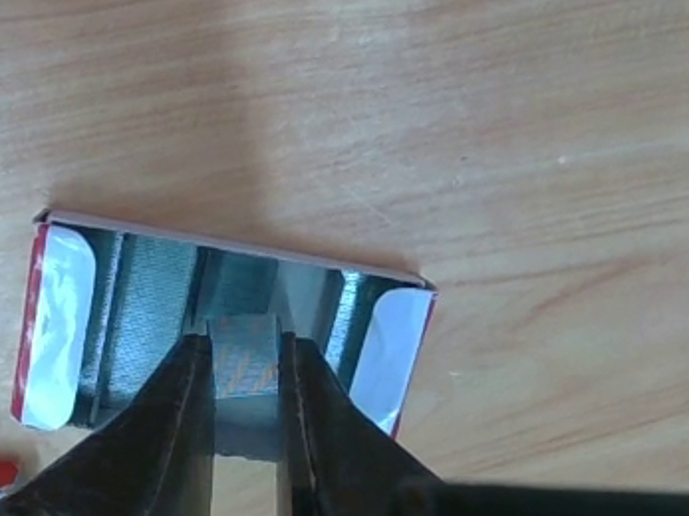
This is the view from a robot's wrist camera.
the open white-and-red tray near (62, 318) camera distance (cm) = 14
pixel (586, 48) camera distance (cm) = 15
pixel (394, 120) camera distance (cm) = 15
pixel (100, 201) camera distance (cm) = 15
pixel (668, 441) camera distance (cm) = 18
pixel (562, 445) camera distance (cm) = 18
